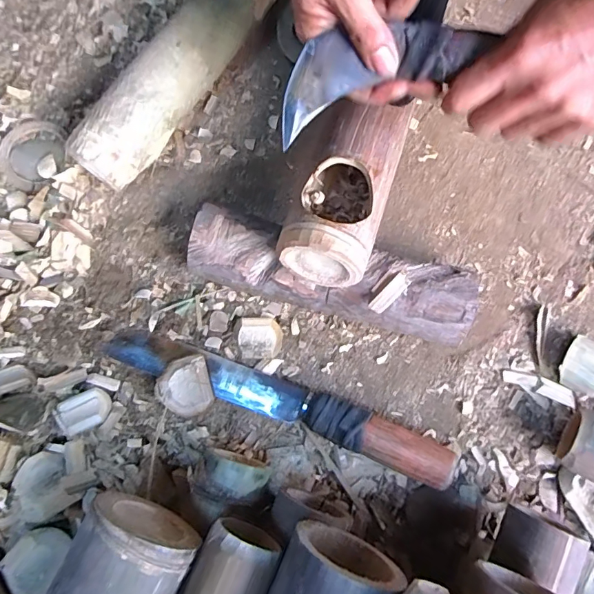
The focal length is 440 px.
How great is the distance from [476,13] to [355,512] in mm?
579

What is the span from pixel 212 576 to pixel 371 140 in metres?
0.346

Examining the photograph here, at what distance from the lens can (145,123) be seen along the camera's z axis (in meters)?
0.444

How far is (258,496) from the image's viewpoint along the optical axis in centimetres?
36.9

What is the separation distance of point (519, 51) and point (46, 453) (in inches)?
18.39

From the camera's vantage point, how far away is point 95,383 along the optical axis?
0.430 meters

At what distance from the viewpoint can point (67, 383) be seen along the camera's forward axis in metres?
0.426

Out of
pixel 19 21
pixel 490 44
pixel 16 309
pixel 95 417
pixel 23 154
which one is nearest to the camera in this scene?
pixel 490 44

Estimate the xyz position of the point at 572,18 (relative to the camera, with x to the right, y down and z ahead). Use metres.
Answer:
(0.154, -0.156, 0.248)

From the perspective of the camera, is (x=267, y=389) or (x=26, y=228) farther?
(x=26, y=228)

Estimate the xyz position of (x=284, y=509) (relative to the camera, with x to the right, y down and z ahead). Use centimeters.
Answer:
(-0.9, 16.6, 34.7)

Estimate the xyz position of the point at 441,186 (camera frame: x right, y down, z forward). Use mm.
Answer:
(157, -120, 481)

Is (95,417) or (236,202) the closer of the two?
(95,417)

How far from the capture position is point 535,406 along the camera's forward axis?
423mm

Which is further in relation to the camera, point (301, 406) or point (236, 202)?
point (236, 202)

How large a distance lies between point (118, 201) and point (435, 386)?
39.0 cm

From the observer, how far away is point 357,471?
16.08 inches

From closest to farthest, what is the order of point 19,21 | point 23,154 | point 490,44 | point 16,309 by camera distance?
point 490,44 < point 16,309 < point 23,154 < point 19,21

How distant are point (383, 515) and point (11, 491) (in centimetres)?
31.9

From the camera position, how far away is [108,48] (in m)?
0.532

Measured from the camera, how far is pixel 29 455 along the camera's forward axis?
395mm

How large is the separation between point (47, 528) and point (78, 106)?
1.447 ft

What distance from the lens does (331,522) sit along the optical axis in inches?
13.11
